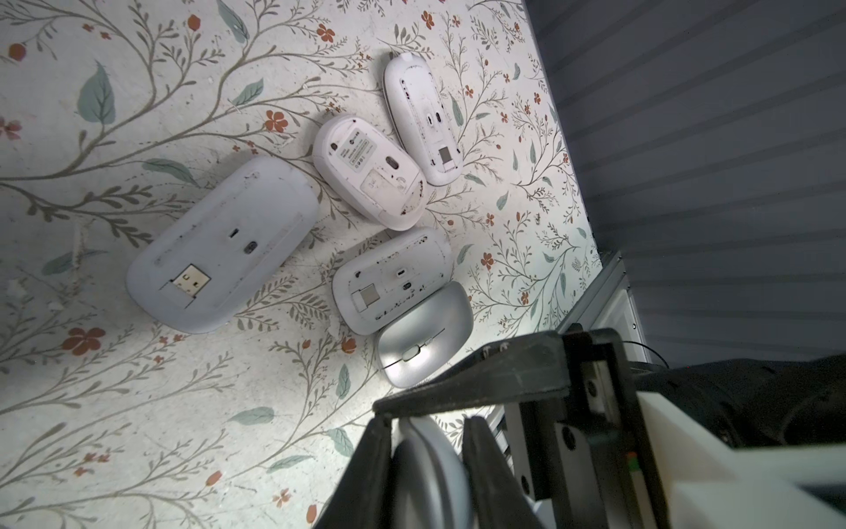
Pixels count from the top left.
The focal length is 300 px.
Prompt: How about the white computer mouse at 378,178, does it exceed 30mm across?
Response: yes

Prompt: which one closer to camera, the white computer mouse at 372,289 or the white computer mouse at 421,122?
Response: the white computer mouse at 372,289

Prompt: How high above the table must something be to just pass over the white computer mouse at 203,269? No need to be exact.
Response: approximately 27mm

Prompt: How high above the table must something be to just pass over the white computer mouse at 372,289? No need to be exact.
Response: approximately 28mm

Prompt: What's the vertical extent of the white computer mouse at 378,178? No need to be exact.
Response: approximately 33mm

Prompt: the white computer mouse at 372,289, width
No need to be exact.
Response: approximately 54mm

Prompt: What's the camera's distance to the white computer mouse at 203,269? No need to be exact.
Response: approximately 164mm

